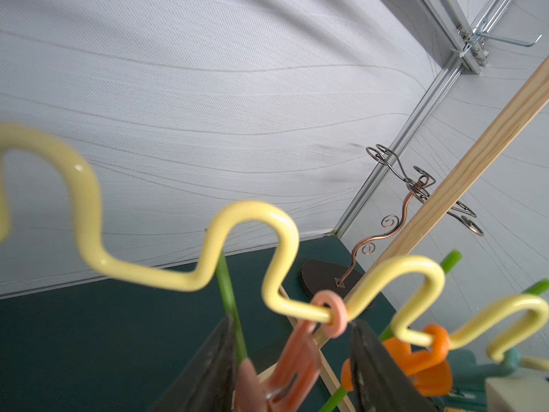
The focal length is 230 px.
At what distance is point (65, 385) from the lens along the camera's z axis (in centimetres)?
31.7

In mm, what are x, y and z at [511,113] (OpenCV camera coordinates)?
(241, -88, 214)

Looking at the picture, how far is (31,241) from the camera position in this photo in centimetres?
34.5

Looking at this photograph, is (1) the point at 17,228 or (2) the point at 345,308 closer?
(2) the point at 345,308

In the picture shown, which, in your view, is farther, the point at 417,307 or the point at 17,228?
the point at 17,228

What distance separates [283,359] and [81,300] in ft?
1.417

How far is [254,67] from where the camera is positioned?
1.067ft

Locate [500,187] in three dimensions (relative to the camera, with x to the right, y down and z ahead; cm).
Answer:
(49.7, -3.8, 46.9)

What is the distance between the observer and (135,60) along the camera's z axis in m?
0.266

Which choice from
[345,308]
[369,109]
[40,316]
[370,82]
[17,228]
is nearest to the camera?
[345,308]

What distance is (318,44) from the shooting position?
340 millimetres

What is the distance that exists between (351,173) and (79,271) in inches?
23.45

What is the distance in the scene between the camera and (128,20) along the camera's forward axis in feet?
0.791

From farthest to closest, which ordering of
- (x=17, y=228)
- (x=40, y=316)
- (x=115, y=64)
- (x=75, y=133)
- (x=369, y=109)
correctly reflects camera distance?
(x=369, y=109) → (x=40, y=316) → (x=17, y=228) → (x=75, y=133) → (x=115, y=64)

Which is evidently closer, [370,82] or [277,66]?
[277,66]

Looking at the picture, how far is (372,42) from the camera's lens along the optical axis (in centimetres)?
37.7

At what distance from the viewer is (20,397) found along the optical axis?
29.9 cm

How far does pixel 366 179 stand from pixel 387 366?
0.672m

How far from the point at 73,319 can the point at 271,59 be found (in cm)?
44.9

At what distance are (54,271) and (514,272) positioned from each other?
851 millimetres

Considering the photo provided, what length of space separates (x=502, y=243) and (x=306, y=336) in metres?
0.628

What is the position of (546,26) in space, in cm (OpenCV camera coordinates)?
(52.4, -32.3, 39.5)

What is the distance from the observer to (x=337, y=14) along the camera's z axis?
1.055 feet
